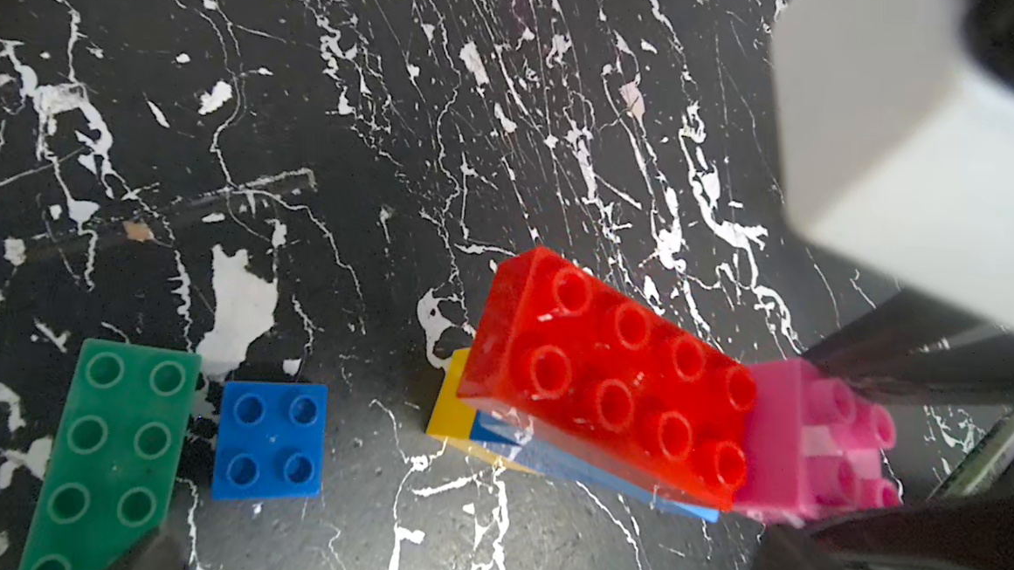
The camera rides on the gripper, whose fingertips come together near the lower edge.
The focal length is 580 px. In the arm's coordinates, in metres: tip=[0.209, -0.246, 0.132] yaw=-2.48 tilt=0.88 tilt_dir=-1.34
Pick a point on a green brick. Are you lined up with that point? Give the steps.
Green brick: at (105, 494)
Going straight down, the gripper lands at: (316, 490)
Gap right in the image ≈ -0.060 m
Gap up in the image ≈ 0.004 m
Image right, in the arm's axes = (cos(yaw), sin(yaw)) = (cos(-2.48), sin(-2.48)) = (-0.789, -0.614)
Image up, in the arm's axes = (-sin(yaw), cos(yaw)) = (0.614, -0.789)
Move = gap right × image right + gap up × image up = -0.060 × (-0.789, -0.614) + 0.004 × (0.614, -0.789) = (0.050, 0.034) m
New position = tip + move = (0.209, -0.246) + (0.050, 0.034) = (0.259, -0.212) m
Length of the move = √(0.050² + 0.034²) = 0.060 m
Lined up (within 0.02 m)? 0.060 ≥ 0.02, so no
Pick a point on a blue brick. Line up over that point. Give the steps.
Blue brick: at (268, 458)
Going straight down, the gripper lands at: (316, 490)
Gap right in the image ≈ -0.019 m
Gap up in the image ≈ 0.011 m
Image right, in the arm's axes = (cos(yaw), sin(yaw)) = (cos(-2.48), sin(-2.48)) = (-0.789, -0.614)
Image up, in the arm's axes = (-sin(yaw), cos(yaw)) = (0.614, -0.789)
Move = gap right × image right + gap up × image up = -0.019 × (-0.789, -0.614) + 0.011 × (0.614, -0.789) = (0.022, 0.003) m
New position = tip + move = (0.209, -0.246) + (0.022, 0.003) = (0.231, -0.243) m
Length of the move = √(0.022² + 0.003²) = 0.022 m
Lined up already (within 0.02 m)? 0.022 ≥ 0.02, so no
